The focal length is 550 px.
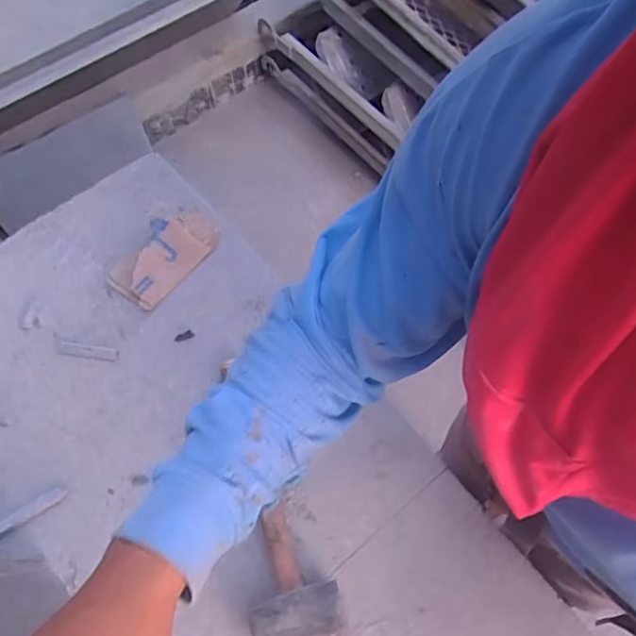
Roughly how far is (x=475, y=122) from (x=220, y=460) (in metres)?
0.235

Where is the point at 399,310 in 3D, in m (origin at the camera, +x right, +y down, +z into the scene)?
(0.051, -0.004, 0.341)

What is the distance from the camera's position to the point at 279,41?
1782mm

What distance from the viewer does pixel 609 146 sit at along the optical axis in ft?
0.627

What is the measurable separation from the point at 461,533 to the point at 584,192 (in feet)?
1.773

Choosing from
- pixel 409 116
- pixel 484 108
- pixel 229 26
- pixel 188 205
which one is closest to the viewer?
pixel 484 108

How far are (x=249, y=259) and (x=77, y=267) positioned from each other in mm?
246

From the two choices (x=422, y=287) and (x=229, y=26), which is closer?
(x=422, y=287)

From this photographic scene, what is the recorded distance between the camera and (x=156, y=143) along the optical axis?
182.4cm

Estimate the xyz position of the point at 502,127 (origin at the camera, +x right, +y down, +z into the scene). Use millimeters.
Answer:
(81, -84, 241)

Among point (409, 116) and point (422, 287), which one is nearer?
point (422, 287)

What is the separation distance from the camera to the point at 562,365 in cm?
23.2

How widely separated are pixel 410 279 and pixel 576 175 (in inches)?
5.15

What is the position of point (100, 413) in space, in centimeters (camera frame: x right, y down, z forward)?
(-27.4, 12.1, 69.0)

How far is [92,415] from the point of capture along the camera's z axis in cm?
68.9

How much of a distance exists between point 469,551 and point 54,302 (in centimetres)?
62.3

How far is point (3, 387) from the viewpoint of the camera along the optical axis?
70.8 centimetres

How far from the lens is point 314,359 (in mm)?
383

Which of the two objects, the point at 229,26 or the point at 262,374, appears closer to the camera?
the point at 262,374

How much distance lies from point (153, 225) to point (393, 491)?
0.481m

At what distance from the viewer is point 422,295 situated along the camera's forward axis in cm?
32.9

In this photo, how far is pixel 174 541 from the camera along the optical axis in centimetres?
30.3

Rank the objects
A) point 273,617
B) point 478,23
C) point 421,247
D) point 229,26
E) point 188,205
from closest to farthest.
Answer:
point 421,247 < point 273,617 < point 188,205 < point 478,23 < point 229,26
